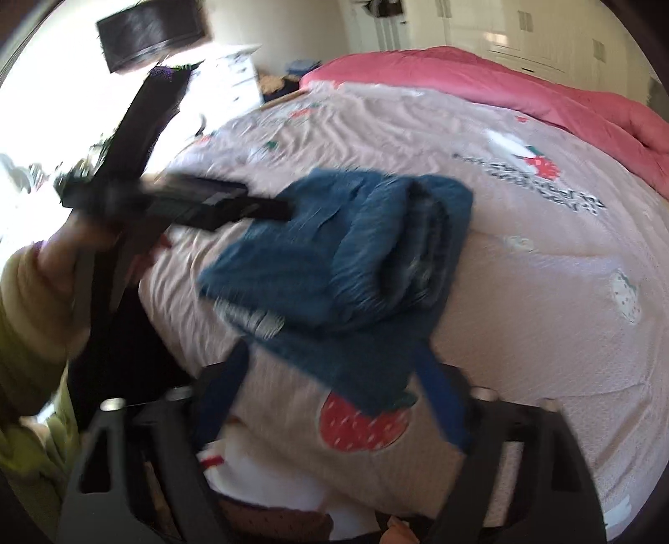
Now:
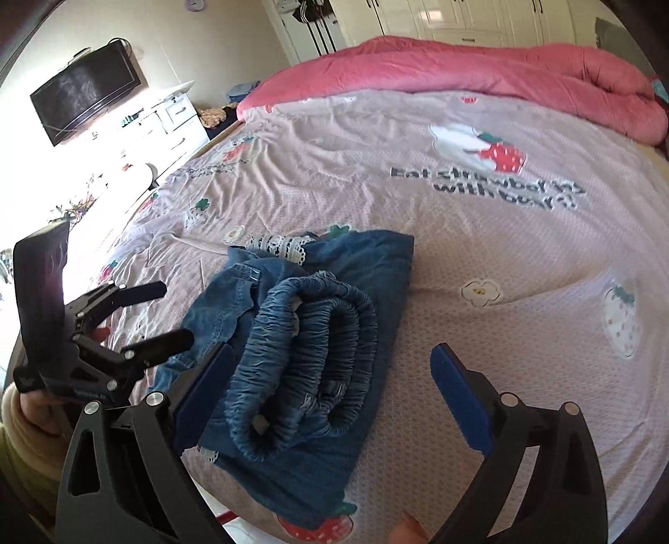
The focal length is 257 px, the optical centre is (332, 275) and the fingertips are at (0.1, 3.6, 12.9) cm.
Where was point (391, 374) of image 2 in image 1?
[453, 282]
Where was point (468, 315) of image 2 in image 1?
[511, 254]
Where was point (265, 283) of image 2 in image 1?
[366, 186]
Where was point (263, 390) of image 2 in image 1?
[385, 245]
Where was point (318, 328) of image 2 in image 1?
[421, 214]
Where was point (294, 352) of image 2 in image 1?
[402, 226]
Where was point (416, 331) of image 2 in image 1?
[473, 254]
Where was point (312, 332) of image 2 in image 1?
[417, 216]
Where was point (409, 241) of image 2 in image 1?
[472, 193]
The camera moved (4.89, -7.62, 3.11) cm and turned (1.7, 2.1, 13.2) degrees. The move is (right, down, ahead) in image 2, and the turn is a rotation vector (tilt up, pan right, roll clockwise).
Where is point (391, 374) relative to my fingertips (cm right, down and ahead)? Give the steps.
Match in image 1: (453, 282)
Lens distortion: too large to triangulate
Depth ≈ 15.8 cm
Right of the camera ≈ 3.9 cm
Down from the camera ≈ 6.5 cm
From the fingertips = (right, down, depth) - fingertips = (3.9, 6.5, 15.8) - (0.1, 3.6, 12.9) = (3.8, 2.9, 2.9) cm
Between the fingers? no
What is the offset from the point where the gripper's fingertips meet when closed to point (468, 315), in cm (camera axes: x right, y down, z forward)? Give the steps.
Match in image 1: (511, 254)
Lens distortion: too large to triangulate
Depth ≈ 16.4 cm
Right of the camera ≈ 9.8 cm
Down from the camera ≈ 2.8 cm
From the fingertips = (right, down, depth) - fingertips = (9.8, 2.8, 16.4) - (0.1, 3.6, 12.9) = (9.7, -0.8, 3.5) cm
Between the fingers? no
